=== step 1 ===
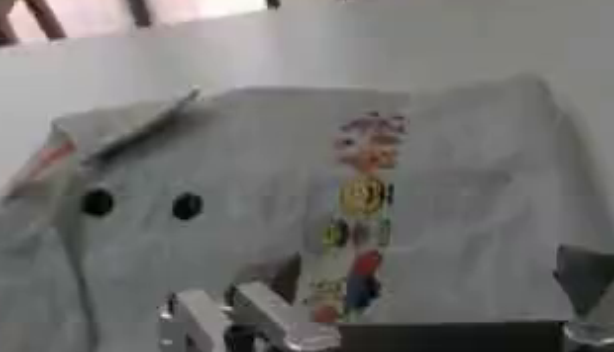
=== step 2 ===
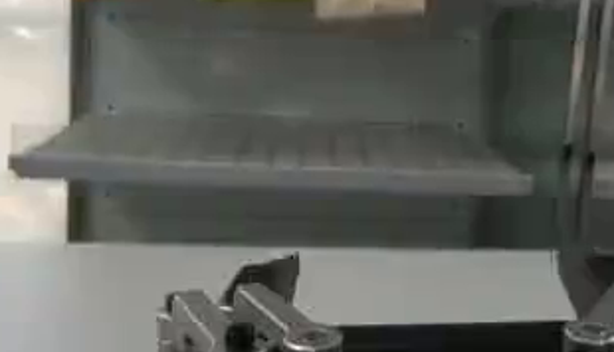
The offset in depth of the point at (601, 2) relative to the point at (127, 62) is -0.54 metres.
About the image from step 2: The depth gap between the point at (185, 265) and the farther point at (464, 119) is 0.95 metres.
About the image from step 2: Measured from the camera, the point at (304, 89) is 1.56 metres away.
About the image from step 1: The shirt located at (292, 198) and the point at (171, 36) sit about 0.40 metres from each other.
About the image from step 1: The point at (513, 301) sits 0.24 metres from the camera.
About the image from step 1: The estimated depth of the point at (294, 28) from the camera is 0.58 metres.
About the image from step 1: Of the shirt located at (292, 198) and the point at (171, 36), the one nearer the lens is the shirt located at (292, 198).
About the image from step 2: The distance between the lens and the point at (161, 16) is 1.53 metres.
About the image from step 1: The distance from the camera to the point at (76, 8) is 2.17 metres.
